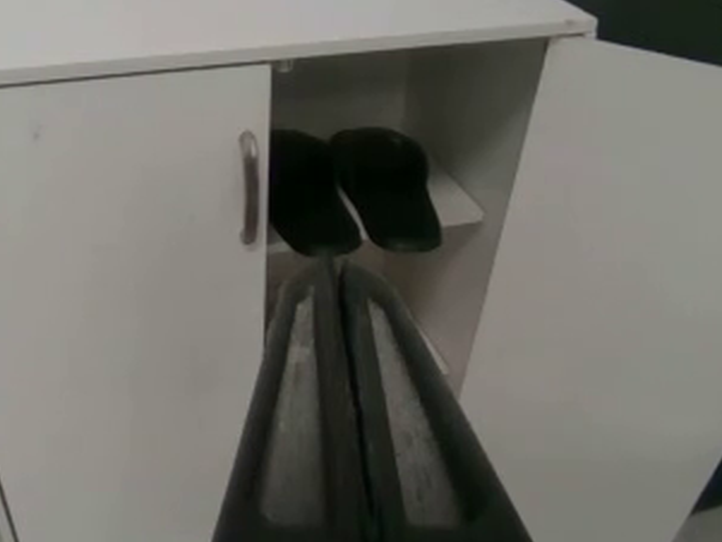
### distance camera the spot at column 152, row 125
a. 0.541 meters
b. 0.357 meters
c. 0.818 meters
a. 0.541 meters

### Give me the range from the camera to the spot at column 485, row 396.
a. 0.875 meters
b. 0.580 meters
a. 0.875 meters

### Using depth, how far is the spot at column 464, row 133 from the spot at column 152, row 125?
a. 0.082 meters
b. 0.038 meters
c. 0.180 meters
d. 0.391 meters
d. 0.391 meters

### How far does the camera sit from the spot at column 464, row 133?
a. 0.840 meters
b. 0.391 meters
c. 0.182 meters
a. 0.840 meters

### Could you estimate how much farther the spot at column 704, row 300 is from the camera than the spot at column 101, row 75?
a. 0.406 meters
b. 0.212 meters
b. 0.212 meters

